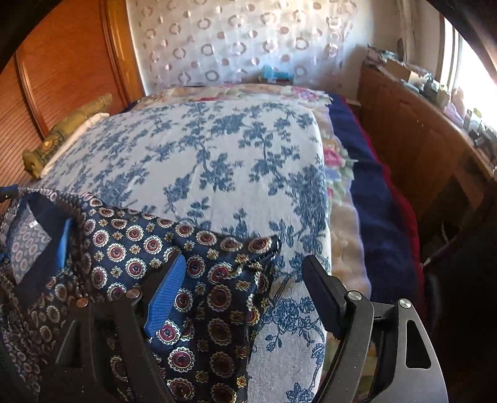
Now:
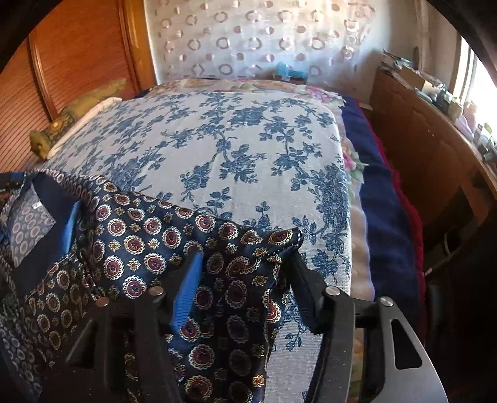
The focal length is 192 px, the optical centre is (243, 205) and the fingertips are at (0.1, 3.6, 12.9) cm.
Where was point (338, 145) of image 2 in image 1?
[318, 145]
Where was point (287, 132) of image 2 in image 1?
[265, 137]
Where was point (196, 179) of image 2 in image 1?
[177, 191]
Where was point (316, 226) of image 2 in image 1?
[293, 228]
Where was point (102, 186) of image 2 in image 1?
[89, 202]
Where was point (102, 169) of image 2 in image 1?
[92, 186]
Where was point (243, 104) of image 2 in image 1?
[223, 113]
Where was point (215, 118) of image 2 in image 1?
[196, 129]
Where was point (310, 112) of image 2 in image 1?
[290, 115]
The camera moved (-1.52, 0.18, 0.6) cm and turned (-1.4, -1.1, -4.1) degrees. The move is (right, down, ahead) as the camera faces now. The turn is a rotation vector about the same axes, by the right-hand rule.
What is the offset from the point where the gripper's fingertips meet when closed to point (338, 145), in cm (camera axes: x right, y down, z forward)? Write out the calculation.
Same point in image 1: (318, 145)
Lens distortion: too large to triangulate
Depth by eye ~ 20.2 cm
Right of the camera ~ 11.4 cm
Down from the camera ~ -7.2 cm
From the fingertips = (right, down, depth) - fingertips = (11.4, -7.2, 20.2) - (0.1, 3.6, 12.9) = (11.3, -10.8, 7.3) cm
Between the fingers? no
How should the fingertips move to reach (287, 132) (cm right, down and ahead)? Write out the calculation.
Same point in image 1: (265, 137)
Lens distortion: too large to triangulate
Depth by eye ~ 21.9 cm
Right of the camera ~ 5.4 cm
Down from the camera ~ -9.0 cm
From the fingertips = (right, down, depth) - fingertips = (5.4, -9.0, 21.9) - (0.1, 3.6, 12.9) = (5.3, -12.6, 9.0) cm
Between the fingers? no
